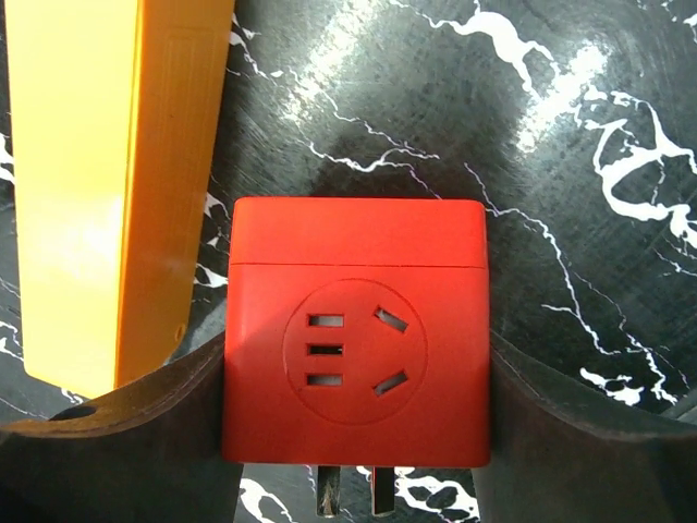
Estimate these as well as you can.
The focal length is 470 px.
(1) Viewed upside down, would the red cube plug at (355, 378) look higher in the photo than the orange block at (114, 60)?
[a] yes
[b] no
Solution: [a]
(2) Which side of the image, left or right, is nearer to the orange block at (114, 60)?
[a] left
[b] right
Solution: [a]
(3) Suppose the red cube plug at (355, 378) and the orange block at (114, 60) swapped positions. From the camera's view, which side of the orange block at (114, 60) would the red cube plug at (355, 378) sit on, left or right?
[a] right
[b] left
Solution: [b]
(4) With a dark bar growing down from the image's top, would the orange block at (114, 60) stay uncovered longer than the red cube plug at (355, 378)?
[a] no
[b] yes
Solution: [a]
